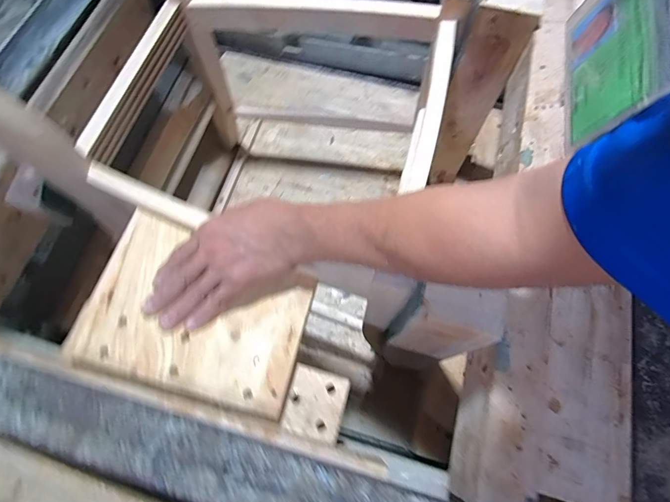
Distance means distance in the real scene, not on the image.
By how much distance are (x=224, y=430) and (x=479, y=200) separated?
0.293 m

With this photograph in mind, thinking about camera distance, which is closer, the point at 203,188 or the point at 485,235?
the point at 485,235

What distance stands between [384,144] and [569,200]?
2.676 feet

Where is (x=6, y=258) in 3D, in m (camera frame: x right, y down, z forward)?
(-0.414, 0.010, 0.485)

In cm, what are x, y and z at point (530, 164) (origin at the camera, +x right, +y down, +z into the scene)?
(22.2, -9.9, 43.9)

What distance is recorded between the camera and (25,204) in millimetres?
481

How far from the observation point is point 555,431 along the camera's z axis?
13.25 inches

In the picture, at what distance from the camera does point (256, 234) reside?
0.393 m

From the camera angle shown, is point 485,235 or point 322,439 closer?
point 485,235

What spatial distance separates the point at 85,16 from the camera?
0.537 metres

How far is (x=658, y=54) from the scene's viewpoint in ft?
0.600

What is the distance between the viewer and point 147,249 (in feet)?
1.478

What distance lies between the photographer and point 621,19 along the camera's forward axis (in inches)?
8.29

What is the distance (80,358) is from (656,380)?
1.861ft

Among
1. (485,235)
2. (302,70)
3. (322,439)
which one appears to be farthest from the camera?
(302,70)

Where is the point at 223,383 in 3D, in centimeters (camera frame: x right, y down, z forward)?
(-11.4, 13.5, 39.5)

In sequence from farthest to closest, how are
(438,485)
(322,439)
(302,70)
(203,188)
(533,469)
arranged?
(302,70)
(203,188)
(438,485)
(322,439)
(533,469)

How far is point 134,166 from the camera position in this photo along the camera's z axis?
725 millimetres

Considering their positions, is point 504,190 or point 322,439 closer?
point 504,190

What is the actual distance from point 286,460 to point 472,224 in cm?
25.5

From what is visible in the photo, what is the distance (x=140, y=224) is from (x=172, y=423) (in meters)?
0.236

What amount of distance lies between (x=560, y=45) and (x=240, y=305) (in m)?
0.519

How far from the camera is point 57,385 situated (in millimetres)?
361
